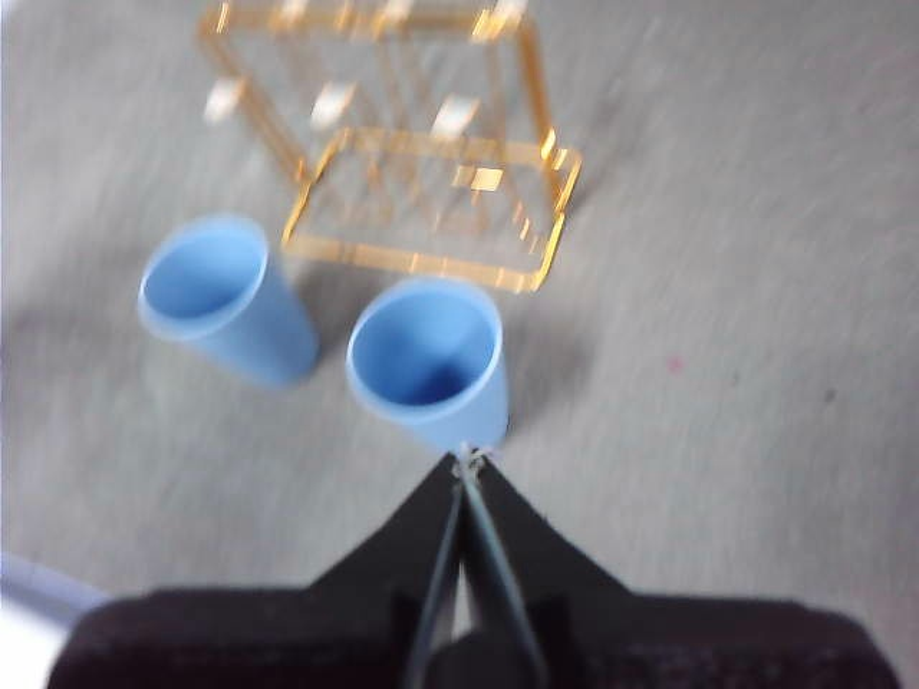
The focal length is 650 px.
Input: Where's the blue cup at x=216, y=294 relative to the claw, left or right?
Output: left
Input: What forward distance along the gripper's pointing direction separates the fingertips from the blue cup at x=216, y=294?
Output: 12.6 in
